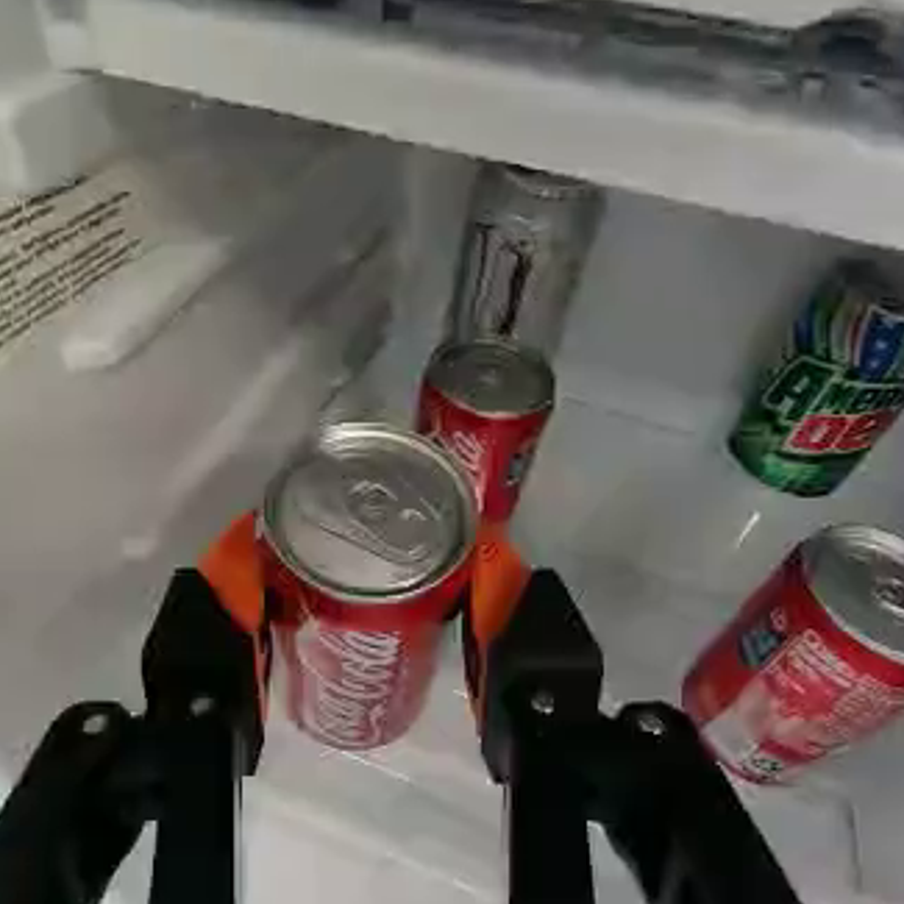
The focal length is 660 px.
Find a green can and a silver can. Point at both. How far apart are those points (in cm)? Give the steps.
Green can: at (872, 332), depth ~ 31.3 cm
Silver can: at (529, 226), depth ~ 31.2 cm
Gap in the image plane ~ 17.0 cm
Depth gap = 31.3 - 31.2 = 0.1 cm
Distance = sqrt(gap in the image plane**2 + depth gap**2) = sqrt(17.0**2 + 0.1**2) = 17.0 cm
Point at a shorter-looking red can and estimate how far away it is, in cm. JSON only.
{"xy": [858, 630], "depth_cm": 20.7}
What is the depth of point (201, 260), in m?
0.21
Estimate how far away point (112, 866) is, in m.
0.12
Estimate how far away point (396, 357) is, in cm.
46.8
